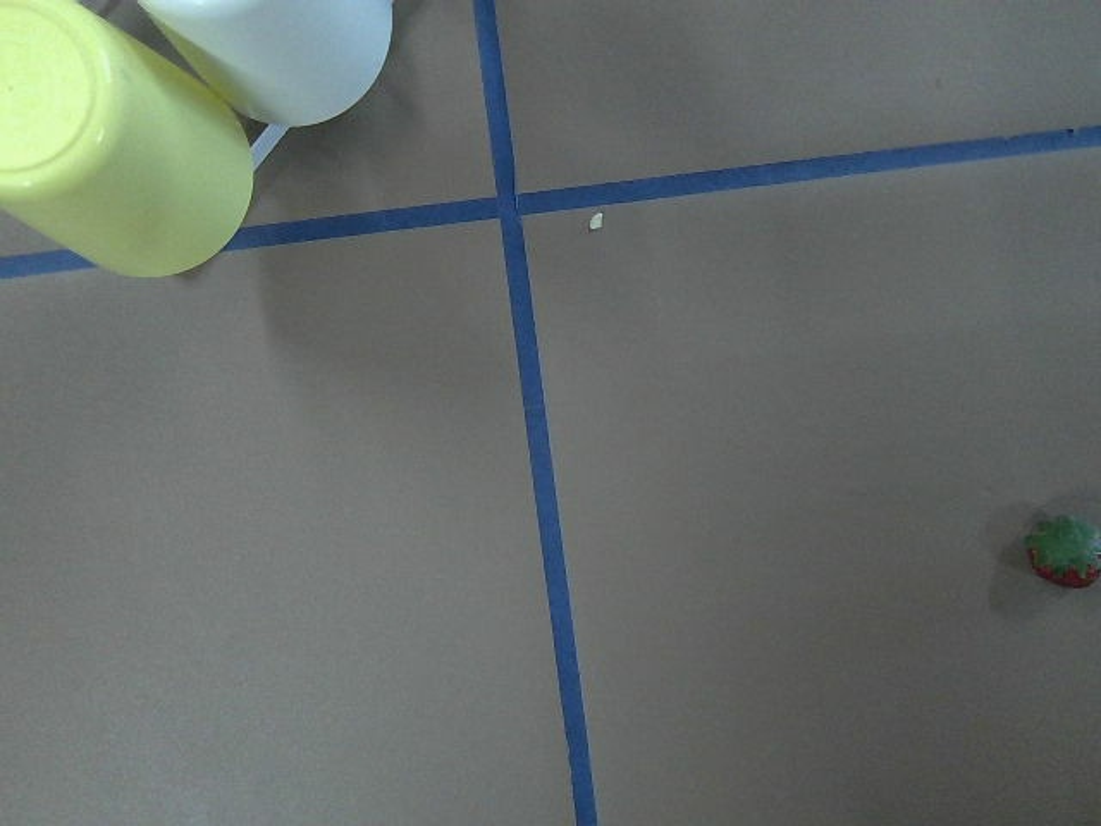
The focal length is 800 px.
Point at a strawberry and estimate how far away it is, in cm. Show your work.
Location: (1064, 542)
Opposite edges: (1063, 517), (1063, 585)
Apparent span = 585 - 517 = 68 px
True span ~ 3.0 cm
Distance from the camera = focal length * true span / apparent span = 800 * 3.0 / 68 = 35.3 cm
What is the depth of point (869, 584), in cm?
37.3
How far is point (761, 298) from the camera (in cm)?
36.9
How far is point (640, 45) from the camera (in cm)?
36.5
